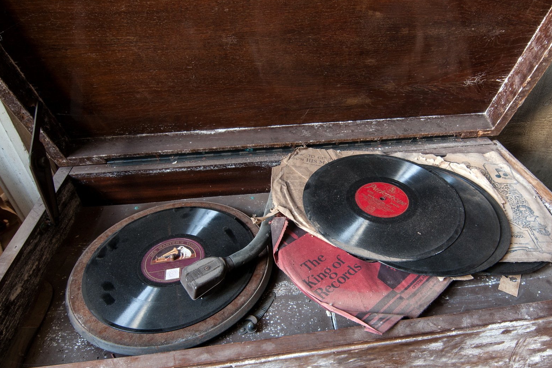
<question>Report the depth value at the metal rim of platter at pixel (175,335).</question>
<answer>about 61.1cm</answer>
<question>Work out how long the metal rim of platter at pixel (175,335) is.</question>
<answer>about 28.5cm</answer>
